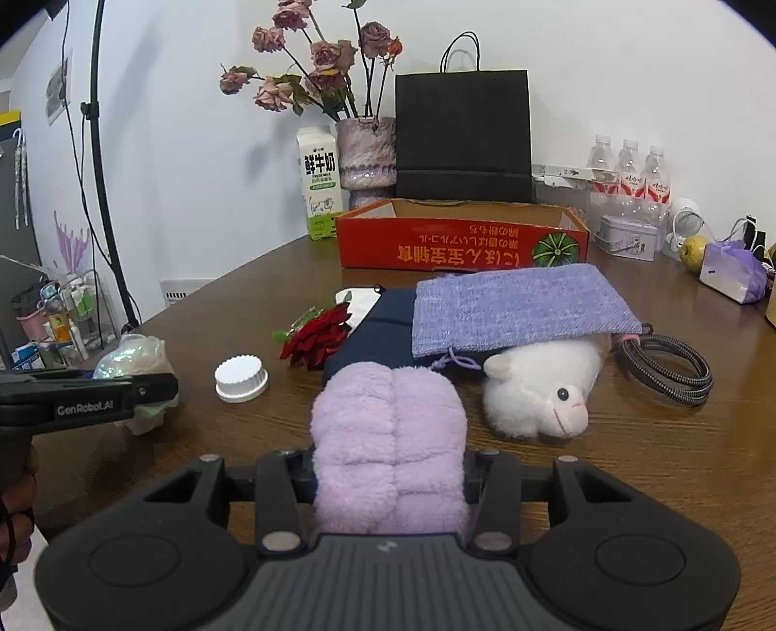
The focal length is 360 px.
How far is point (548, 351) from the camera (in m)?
0.183
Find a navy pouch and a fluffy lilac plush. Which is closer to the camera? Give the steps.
Navy pouch: pixel (382, 334), depth: about 24.2 cm
Fluffy lilac plush: pixel (388, 442), depth: about 9.8 cm
Comparison: 9.8 < 24.2
Closer: fluffy lilac plush
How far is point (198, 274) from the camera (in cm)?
107.1
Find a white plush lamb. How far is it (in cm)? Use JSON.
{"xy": [542, 390], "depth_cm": 17.2}
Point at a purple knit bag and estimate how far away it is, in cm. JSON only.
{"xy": [519, 303], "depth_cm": 22.0}
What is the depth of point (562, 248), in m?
0.378
